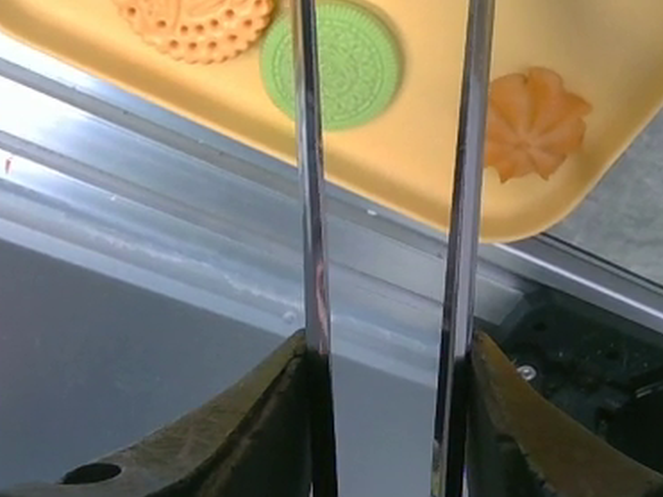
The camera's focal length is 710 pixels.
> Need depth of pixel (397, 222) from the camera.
Its depth is about 27.7cm.
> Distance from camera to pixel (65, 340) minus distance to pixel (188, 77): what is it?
That's about 8.7cm.
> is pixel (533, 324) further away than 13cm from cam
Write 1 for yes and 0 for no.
1
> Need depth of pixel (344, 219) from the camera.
Looks like 27.7cm.
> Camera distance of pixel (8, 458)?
Maybe 38.2cm.
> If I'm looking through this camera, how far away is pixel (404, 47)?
22.8cm, roughly.
